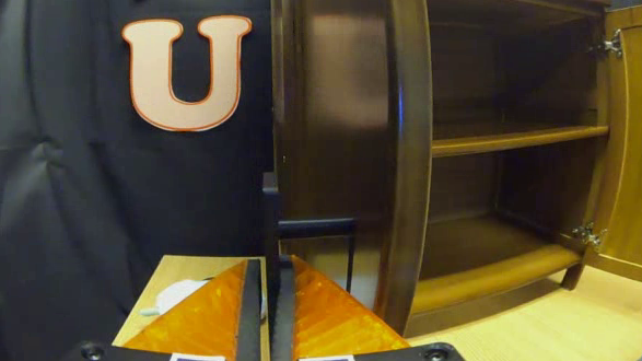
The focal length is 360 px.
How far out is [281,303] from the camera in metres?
0.11

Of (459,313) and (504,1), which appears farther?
(459,313)

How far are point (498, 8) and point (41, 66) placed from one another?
104.1 cm

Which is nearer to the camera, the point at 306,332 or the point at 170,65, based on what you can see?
the point at 306,332

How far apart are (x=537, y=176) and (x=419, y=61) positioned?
76.8 cm

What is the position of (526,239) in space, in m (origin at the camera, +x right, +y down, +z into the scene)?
(0.469, 0.179, 0.699)

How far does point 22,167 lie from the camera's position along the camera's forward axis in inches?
24.28

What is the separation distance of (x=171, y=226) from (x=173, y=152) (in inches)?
9.94

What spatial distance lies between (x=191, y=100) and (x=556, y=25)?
2.878 ft

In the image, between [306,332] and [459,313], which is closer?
[306,332]

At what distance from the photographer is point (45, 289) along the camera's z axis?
65.4 cm

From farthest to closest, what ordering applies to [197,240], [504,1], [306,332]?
1. [197,240]
2. [504,1]
3. [306,332]

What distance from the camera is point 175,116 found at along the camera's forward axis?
2.661ft

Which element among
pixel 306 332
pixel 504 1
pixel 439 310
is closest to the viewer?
pixel 306 332

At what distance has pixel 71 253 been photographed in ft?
2.49

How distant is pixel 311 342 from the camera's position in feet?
0.29

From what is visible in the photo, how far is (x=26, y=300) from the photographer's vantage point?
58.7cm

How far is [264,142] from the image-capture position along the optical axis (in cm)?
87.4

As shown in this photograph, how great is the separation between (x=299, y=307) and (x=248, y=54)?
0.81 m

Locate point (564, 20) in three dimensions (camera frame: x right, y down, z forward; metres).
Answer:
(0.488, -0.299, 0.486)

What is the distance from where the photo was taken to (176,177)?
881mm

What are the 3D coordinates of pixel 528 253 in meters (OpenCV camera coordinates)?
(0.432, 0.197, 0.630)

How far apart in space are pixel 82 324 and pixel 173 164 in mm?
616
